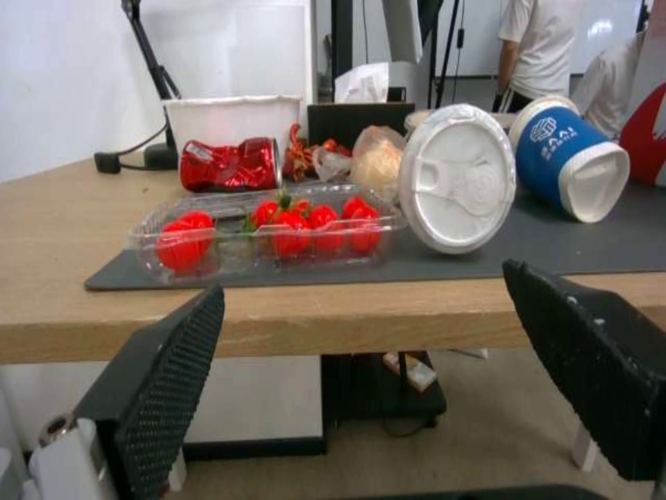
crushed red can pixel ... [229, 164]
